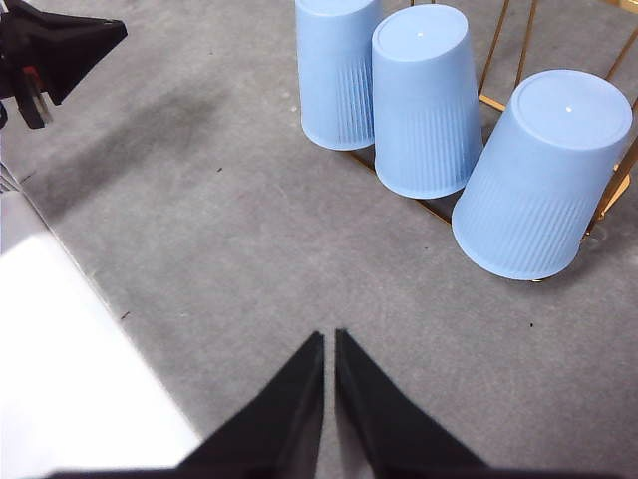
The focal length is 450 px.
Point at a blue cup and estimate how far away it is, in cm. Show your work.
Position in the image: (523, 210)
Edges: (494, 272), (592, 76)
Size in pixels = √((592 − 494)² + (272 − 76)²) = 219 px
True size ≈ 11.8 cm
Depth = focal length × true size / size in pixels = 450 × 11.8 / 219 = 24.2 cm
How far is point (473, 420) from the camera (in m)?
0.291
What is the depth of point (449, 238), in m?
0.359
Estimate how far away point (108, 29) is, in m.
0.373
